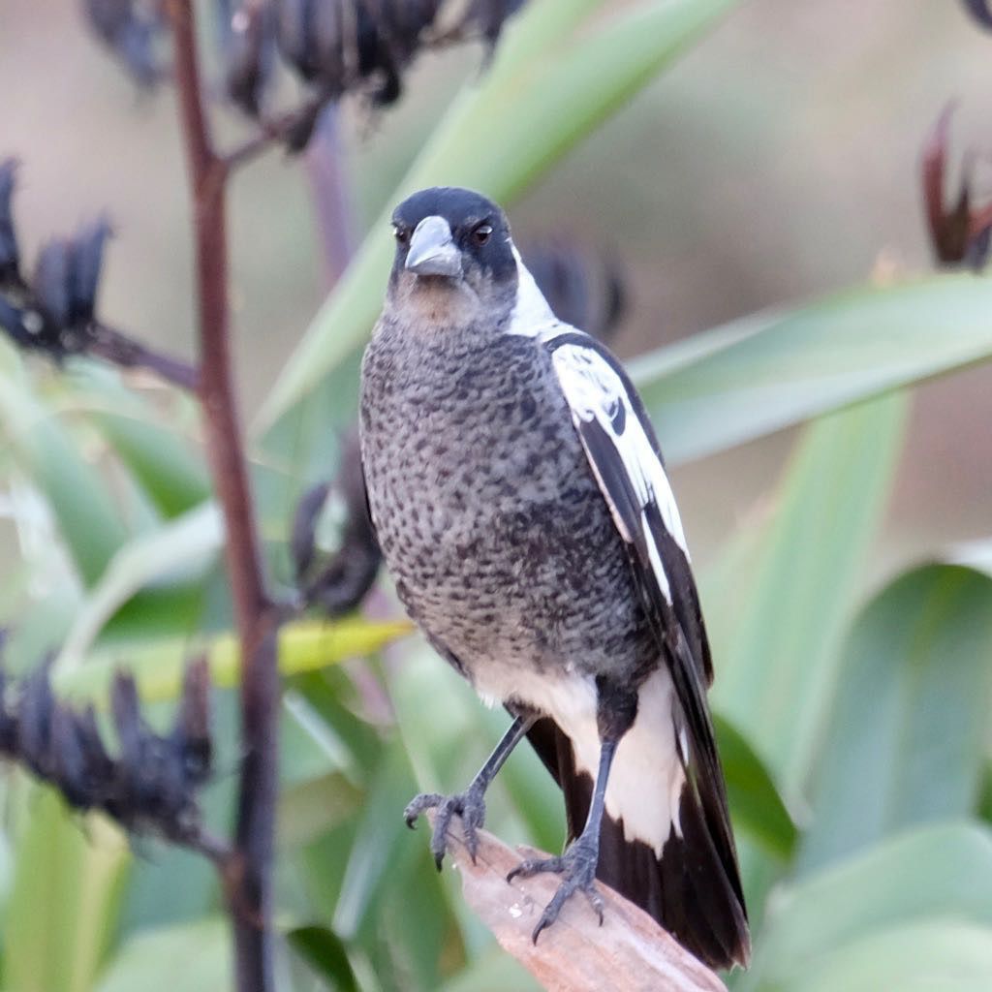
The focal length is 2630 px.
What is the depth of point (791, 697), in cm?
126.4
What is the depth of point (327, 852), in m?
1.349
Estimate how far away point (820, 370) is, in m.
1.104
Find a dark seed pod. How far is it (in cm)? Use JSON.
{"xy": [69, 287], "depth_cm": 103.8}
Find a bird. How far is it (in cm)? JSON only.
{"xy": [549, 568], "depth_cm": 105.9}
